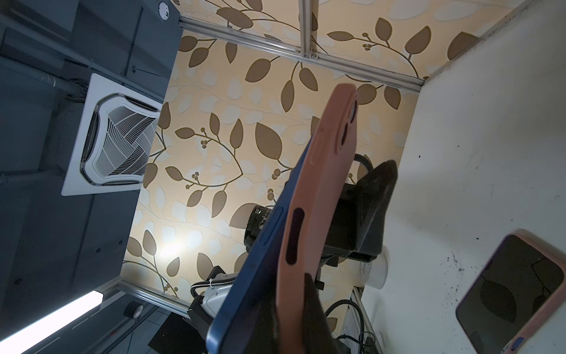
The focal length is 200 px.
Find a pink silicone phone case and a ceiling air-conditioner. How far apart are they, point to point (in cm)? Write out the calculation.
Pink silicone phone case: at (331, 152), depth ≈ 9.6 cm
Ceiling air-conditioner: at (121, 114), depth ≈ 178.9 cm
Difference across the image ≈ 162.3 cm
Depth difference = 178.9 - 9.6 = 169.3 cm
Straight-line distance = sqrt(difference across the image^2 + depth difference^2) = sqrt(162.3^2 + 169.3^2) = 234.5 cm
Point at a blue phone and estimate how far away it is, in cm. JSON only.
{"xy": [233, 326], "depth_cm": 7.2}
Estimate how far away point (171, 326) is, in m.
0.827
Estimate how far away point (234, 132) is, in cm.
79.5
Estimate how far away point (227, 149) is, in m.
0.797
